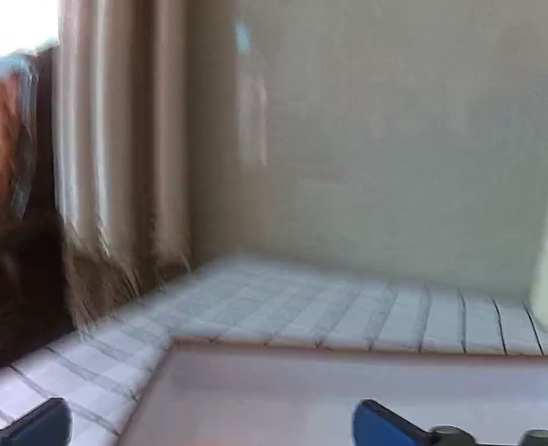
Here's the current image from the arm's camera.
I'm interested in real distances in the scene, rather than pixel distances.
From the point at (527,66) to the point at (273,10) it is 0.381 m.
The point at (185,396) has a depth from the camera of 0.286 m.
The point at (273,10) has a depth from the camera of 0.629 m.
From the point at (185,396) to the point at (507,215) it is 0.477 m.
